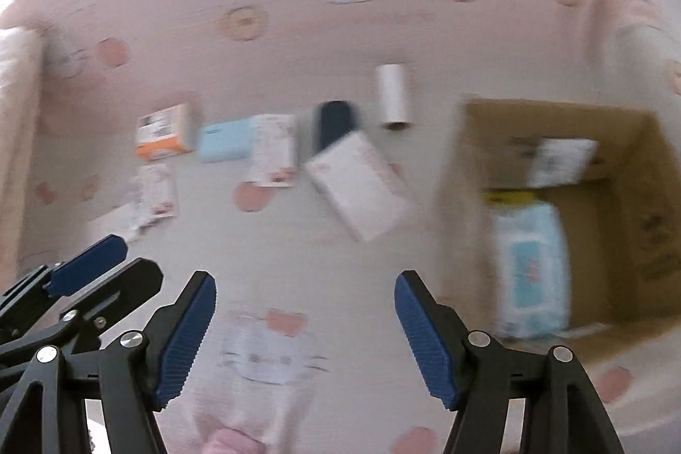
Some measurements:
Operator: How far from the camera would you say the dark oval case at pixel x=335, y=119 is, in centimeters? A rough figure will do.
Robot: Approx. 47 centimeters
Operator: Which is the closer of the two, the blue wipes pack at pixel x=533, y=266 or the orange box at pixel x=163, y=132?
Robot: The blue wipes pack
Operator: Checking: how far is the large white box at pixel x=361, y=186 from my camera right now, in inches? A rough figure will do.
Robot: Approx. 17 inches
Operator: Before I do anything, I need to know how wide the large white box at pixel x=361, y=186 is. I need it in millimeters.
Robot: Approx. 102 millimeters
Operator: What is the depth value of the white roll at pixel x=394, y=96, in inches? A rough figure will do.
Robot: Approx. 18 inches
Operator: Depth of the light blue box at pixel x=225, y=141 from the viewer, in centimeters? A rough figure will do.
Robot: Approx. 51 centimeters
